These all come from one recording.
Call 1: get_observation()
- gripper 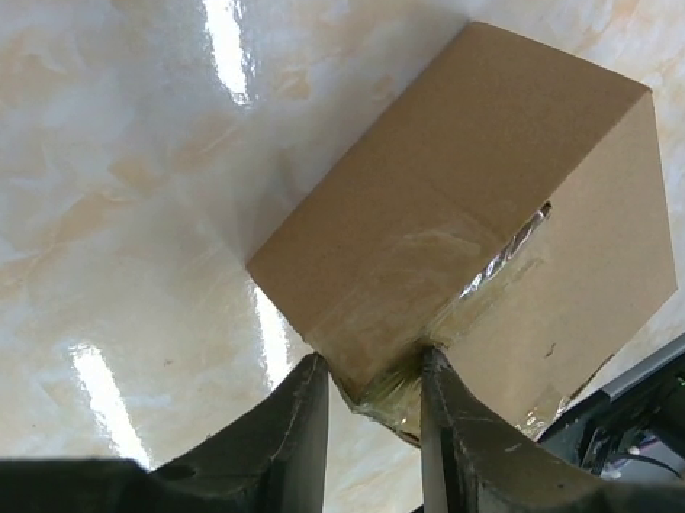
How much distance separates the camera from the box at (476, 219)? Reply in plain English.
From where the picture was taken, the box at (476, 219) is about 5.3 inches away.

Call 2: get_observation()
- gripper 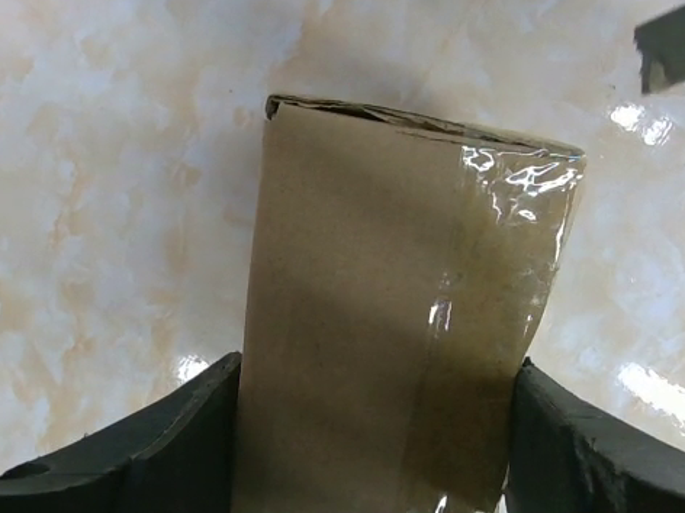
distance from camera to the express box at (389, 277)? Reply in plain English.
The express box at (389, 277) has a depth from the camera of 4.4 inches.

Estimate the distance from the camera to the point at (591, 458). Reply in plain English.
The depth at the point at (591, 458) is 3.0 inches.

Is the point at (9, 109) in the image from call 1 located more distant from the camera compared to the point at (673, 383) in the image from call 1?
no

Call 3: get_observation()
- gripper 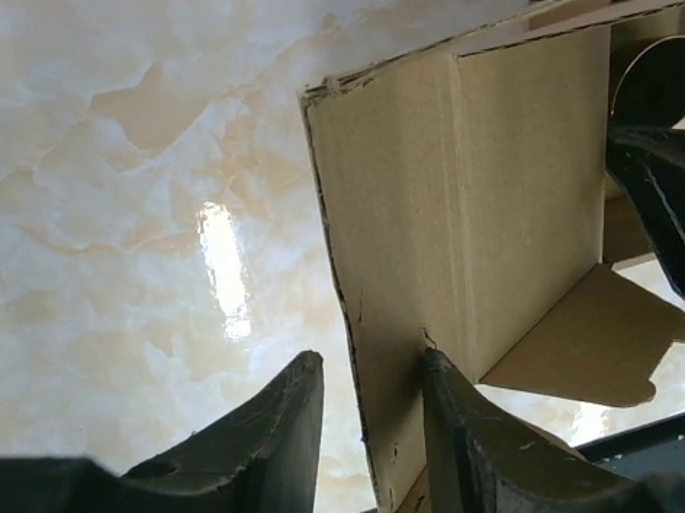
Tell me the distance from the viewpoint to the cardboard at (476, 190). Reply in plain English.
From where the picture was taken, the cardboard at (476, 190) is about 6.1 inches away.

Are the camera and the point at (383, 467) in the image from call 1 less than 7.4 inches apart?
no

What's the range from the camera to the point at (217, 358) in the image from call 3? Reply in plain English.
The distance between the lens and the point at (217, 358) in the image from call 3 is 10.8 inches.

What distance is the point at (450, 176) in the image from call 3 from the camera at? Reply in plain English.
The picture puts the point at (450, 176) in the image from call 3 at a depth of 5.6 inches.

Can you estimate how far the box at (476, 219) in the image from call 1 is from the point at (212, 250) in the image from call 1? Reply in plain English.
Between the point at (212, 250) in the image from call 1 and the box at (476, 219) in the image from call 1, the distance is 2.9 inches.

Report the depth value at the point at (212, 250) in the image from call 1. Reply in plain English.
By my estimate, the point at (212, 250) in the image from call 1 is 6.4 inches from the camera.

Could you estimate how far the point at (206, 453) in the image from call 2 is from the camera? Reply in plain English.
Relative to the camera, the point at (206, 453) in the image from call 2 sits at a depth of 4.2 inches.

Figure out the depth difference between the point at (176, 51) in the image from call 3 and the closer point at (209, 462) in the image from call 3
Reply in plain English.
Relative to the camera, the point at (176, 51) in the image from call 3 is deeper than the point at (209, 462) in the image from call 3 by 5.8 inches.

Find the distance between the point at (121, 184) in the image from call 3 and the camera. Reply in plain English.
In camera coordinates, the point at (121, 184) in the image from call 3 has a depth of 9.3 inches.

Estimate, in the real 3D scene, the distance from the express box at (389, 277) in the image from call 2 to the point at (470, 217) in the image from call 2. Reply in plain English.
The vector from the express box at (389, 277) in the image from call 2 to the point at (470, 217) in the image from call 2 has a length of 0.8 inches.

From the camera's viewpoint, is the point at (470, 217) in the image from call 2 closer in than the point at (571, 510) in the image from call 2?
no

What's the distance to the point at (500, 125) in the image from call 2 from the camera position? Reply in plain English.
The distance between the lens and the point at (500, 125) in the image from call 2 is 8.1 inches.

